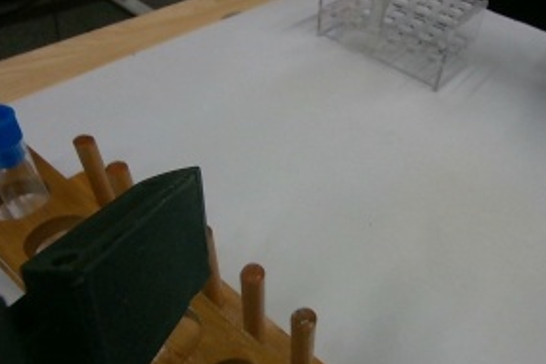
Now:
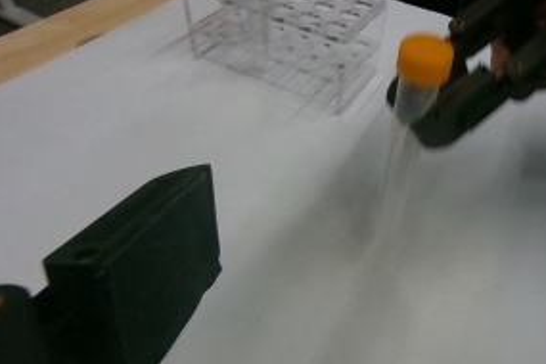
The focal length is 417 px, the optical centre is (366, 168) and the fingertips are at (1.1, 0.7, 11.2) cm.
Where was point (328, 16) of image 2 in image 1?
[438, 8]
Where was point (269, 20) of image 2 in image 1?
[388, 7]
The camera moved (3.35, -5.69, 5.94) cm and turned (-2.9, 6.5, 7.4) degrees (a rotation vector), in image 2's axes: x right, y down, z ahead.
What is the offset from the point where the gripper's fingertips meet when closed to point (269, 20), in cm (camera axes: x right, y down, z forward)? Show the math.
Same point in image 1: (388, 7)
Lens distortion: small
With the camera's turn undone = (388, 7) rotated by (2.9, -6.5, -7.4) degrees = (318, -17)
Disparity in x = 318 − 269 = 49 px
Pixels from centre = 318 − 366 = -48 px
Depth = (focal length × move right − pixels from centre × move ahead) ÷ disparity = (417 × 3.35 − (-48) × 5.94) ÷ 49 = (1396.95 − (-285.12)) ÷ 49 = 1682.07 ÷ 49 = 34.3 cm
Right of the camera = (x − centre x) × depth ÷ focal length = (269 − 366) × 34.3 ÷ 417 = -8.0 cm
Down from the camera = (y − centre y) × depth ÷ focal length = (20 − 168) × 34.3 ÷ 417 = -12.2 cm
Offset = (right, down, depth) − fingertips = (-8.0, -12.2, 34.3) − (1.1, 0.7, 11.2) = (-9.1, -12.9, 23.1) cm
Would closing now pinch that exact spot? no
